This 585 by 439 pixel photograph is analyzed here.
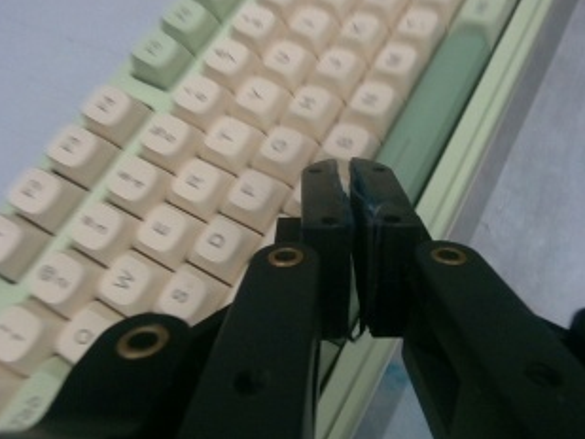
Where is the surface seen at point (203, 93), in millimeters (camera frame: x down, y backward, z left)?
(-45, -148, 31)

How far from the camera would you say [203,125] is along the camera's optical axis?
0.482 ft

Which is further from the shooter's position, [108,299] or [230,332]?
[108,299]

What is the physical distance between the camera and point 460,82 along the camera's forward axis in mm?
134

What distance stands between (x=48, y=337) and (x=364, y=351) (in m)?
0.092

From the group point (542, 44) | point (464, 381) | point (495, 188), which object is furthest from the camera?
point (542, 44)

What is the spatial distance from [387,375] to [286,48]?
0.394 feet

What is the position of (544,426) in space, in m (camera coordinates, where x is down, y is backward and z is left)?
(0.023, -0.044, -0.028)

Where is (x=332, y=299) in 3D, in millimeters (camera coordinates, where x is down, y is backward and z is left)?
(17, -85, -8)

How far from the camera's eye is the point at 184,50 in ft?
0.526

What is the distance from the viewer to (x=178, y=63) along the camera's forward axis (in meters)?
0.160

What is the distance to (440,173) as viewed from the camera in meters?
0.129

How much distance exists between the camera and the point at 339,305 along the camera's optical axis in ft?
0.280

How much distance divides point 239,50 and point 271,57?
0.012 meters

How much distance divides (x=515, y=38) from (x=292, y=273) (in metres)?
0.134

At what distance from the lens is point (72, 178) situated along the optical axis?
0.483ft

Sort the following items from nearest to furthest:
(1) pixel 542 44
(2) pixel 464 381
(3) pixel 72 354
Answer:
(2) pixel 464 381, (3) pixel 72 354, (1) pixel 542 44

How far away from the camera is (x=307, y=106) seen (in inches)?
5.54

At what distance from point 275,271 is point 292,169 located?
0.212 ft

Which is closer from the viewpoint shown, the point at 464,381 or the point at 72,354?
the point at 464,381

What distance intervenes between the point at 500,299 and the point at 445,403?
2.0 cm

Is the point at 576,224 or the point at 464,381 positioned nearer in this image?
the point at 464,381

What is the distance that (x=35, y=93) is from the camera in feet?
0.730
